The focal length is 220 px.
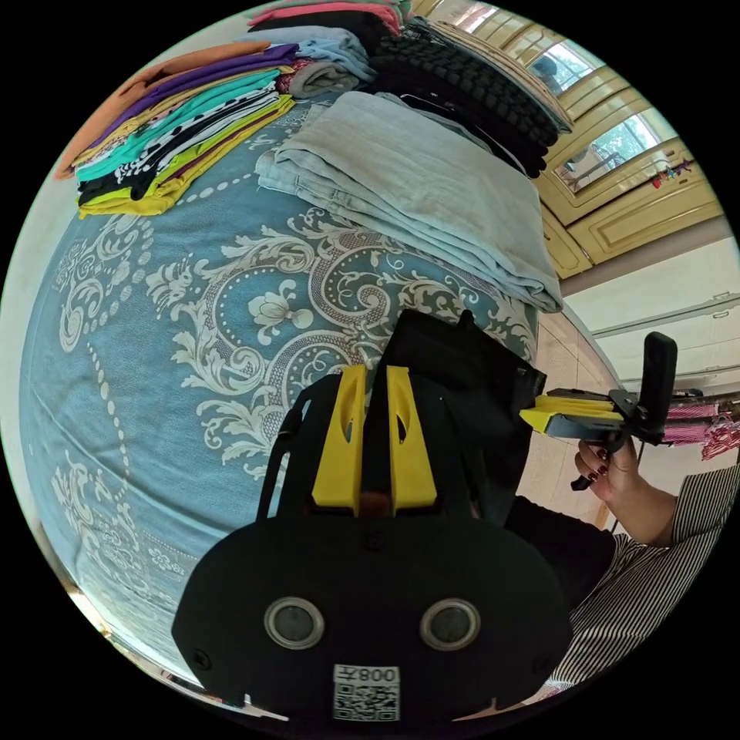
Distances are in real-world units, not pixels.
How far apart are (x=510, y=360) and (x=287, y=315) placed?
1.059 feet

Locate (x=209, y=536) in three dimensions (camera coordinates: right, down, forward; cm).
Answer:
(-21.8, 21.0, 18.7)

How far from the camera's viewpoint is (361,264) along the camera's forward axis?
26.0 centimetres

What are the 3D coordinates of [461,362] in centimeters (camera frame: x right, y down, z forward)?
(11.9, -2.1, 28.3)

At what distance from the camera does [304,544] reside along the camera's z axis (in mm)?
45

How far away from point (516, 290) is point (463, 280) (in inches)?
4.17

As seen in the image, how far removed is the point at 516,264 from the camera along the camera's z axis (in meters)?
0.283

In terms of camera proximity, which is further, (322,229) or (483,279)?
(483,279)

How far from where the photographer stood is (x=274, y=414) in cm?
22.5

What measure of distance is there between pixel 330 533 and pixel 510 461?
1.132 feet

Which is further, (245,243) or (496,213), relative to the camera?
(496,213)

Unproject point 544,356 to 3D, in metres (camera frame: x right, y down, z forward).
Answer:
(1.314, -0.163, 1.368)

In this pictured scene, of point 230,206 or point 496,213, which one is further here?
point 496,213

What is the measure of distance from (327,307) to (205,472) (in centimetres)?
24.9

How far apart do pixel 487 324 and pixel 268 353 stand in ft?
1.018

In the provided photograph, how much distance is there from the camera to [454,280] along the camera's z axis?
0.294 meters

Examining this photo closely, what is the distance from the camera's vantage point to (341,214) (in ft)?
0.826

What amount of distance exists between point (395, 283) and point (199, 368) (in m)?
0.268

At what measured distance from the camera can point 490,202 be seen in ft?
0.933

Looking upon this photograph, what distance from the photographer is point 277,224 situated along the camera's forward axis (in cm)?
23.4

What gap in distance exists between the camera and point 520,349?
1.051 feet
